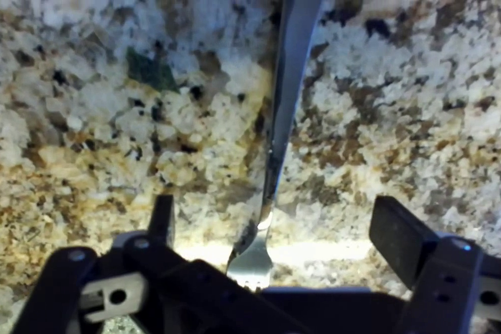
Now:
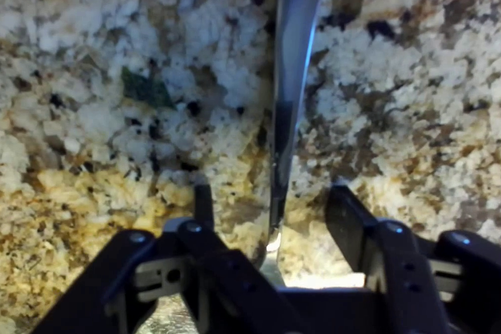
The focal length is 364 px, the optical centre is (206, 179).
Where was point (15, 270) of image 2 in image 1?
[14, 241]
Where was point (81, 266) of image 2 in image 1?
[78, 240]
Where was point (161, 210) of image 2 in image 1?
[159, 189]
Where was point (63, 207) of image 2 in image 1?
[63, 182]
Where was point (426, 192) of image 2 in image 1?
[402, 180]
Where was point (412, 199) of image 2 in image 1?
[389, 186]
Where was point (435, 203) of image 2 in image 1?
[409, 190]
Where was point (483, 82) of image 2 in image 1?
[463, 84]
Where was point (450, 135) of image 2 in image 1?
[428, 130]
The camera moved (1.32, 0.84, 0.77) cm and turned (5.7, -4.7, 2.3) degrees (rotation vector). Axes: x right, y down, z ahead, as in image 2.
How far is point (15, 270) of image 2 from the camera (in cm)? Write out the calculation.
In image 1: (14, 241)
Lens distortion: small
With the camera's turn undone = (14, 241) rotated by (-5.7, 4.7, -2.3) degrees = (50, 283)
Disparity in x = 50 - 15 = 35 px
Pixels from centre = 50 - 206 = -156 px
Depth = (focal length * move right - pixels from centre * move ahead) / disparity = (364 * 1.32 - (-156) * 0.77) / 35 = (480.48 - (-120.12)) / 35 = 600.6 / 35 = 17.2 cm
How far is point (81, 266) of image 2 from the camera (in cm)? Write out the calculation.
In image 1: (78, 240)
Lens distortion: small
With the camera's turn undone = (78, 240) rotated by (-5.7, 4.7, -2.3) degrees = (111, 281)
Disparity in x = 111 - 81 = 30 px
Pixels from centre = 111 - 206 = -95 px
Depth = (focal length * move right - pixels from centre * move ahead) / disparity = (364 * 1.32 - (-95) * 0.77) / 30 = (480.48 - (-73.15)) / 30 = 553.63 / 30 = 18.5 cm
